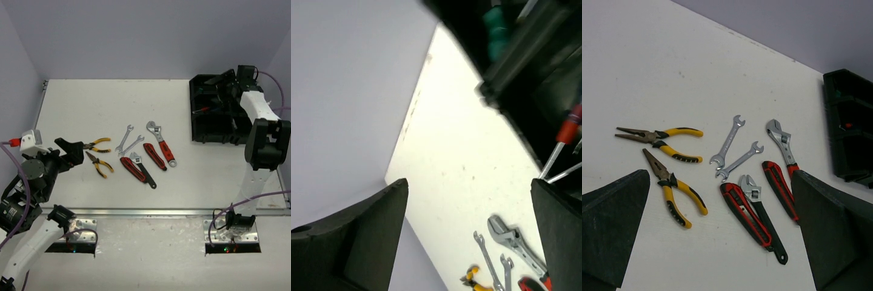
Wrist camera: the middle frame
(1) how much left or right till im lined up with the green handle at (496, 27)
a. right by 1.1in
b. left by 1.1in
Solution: a
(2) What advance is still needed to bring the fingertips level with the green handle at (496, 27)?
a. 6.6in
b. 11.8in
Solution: a
